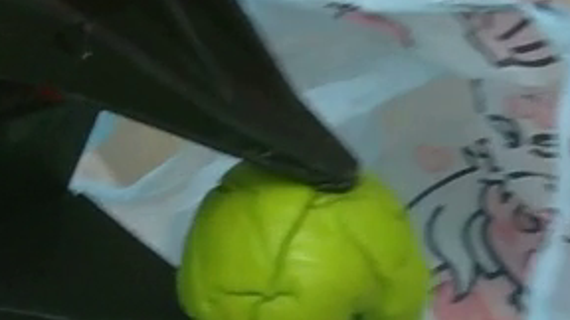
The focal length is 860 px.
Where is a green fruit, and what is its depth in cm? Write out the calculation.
Position in the image: (301, 277)
Opposite edges: (181, 272), (425, 292)
Span in the image = √((425 − 181)² + (292 − 272)²) = 245 px
Actual span ≈ 6.5 cm
Depth = focal length × actual span / span in the image = 860 × 6.5 / 245 = 22.8 cm
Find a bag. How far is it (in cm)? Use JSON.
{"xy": [481, 95], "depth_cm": 38.0}
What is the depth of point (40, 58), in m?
0.183
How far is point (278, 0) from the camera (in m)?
0.387
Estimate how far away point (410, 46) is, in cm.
37.2
